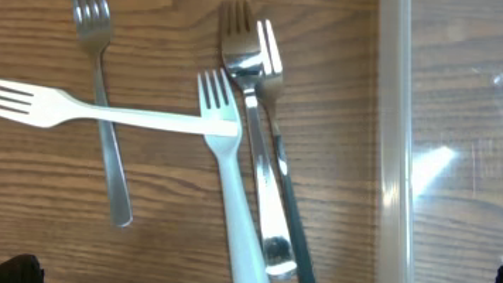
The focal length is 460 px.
[request] what sideways direction should the white plastic fork at 40,106 move in to be centred in the image horizontally?
[reply] right
[request] Relative position in the image: is the white plastic fork at 40,106 right or left of the metal fork at 242,53?
[reply] left
[request] To get to the metal fork at 242,53, does the white plastic fork at 40,106 need to travel up or down in the frame?
[reply] up
